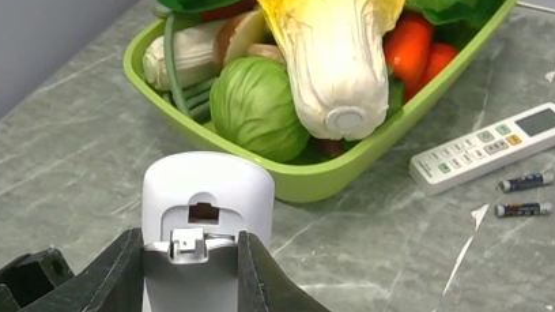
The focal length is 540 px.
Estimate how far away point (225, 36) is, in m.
0.51
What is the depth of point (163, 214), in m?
0.19
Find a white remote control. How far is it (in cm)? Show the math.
Pixel: (514, 139)
Opposite edges: (484, 127), (501, 167)
Apparent size = sqrt((501 - 484)**2 + (167 - 127)**2) = 43 px
True size ~ 4.0 cm
Distance = focal length * true size / apparent size = 540 * 4.0 / 43 = 50.2 cm
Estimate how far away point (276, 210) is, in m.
0.49
